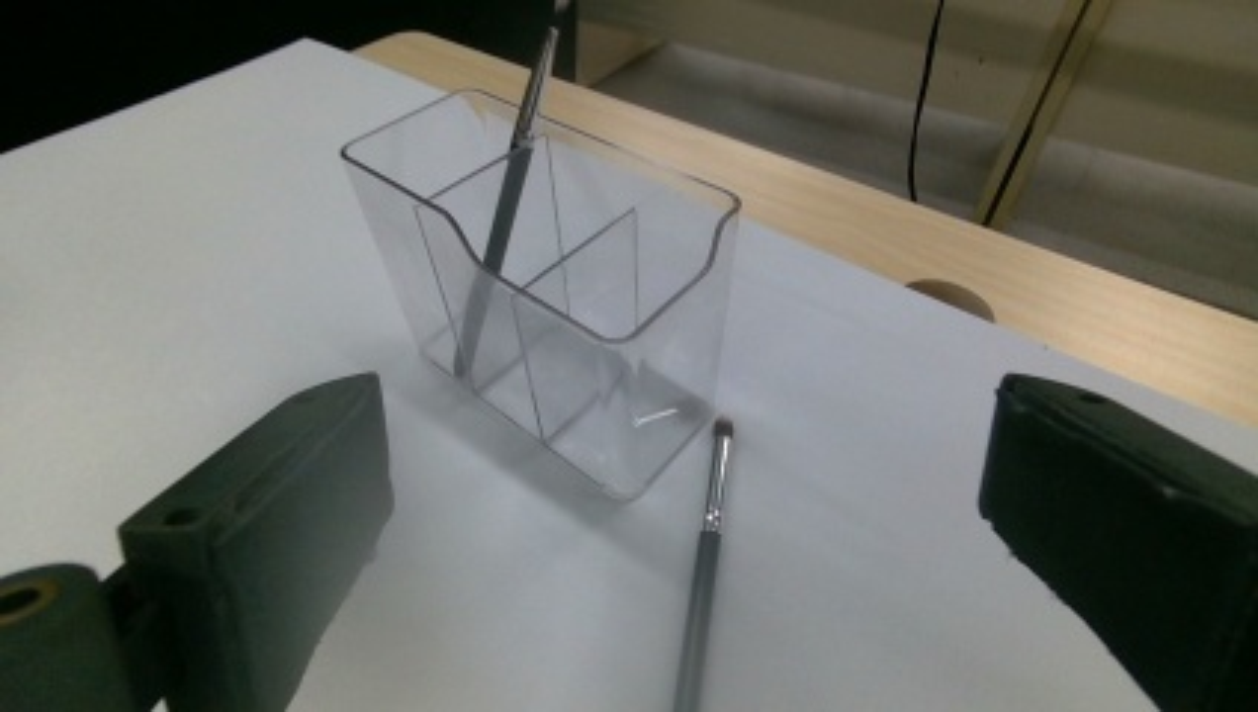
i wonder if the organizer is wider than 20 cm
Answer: no
